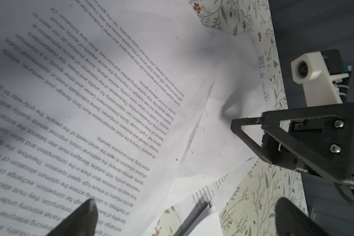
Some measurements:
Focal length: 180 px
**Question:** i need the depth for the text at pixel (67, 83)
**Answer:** 14.1 cm

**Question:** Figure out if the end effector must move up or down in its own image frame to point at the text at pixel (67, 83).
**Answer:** Up

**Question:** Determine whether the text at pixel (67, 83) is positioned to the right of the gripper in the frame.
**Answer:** No

